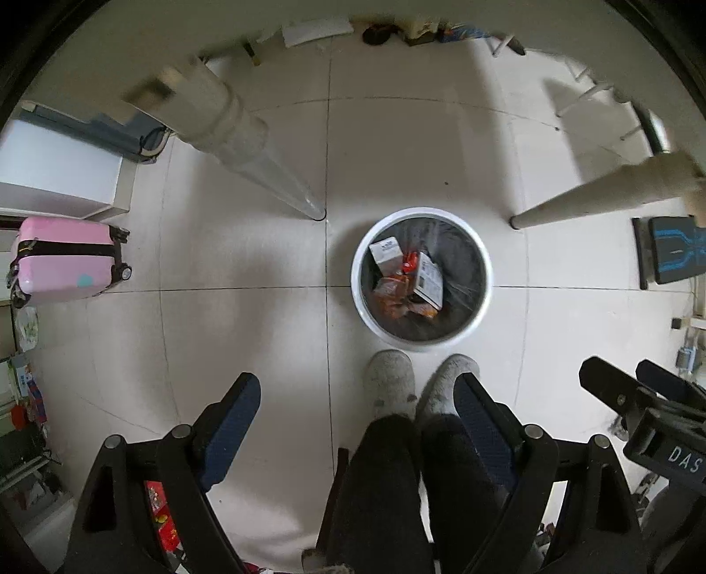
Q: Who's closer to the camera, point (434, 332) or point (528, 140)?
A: Going with point (434, 332).
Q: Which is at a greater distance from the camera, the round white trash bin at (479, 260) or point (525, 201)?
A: That would be point (525, 201).
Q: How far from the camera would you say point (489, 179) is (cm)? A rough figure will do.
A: Maybe 67 cm.
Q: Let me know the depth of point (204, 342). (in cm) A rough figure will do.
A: Approximately 76 cm.
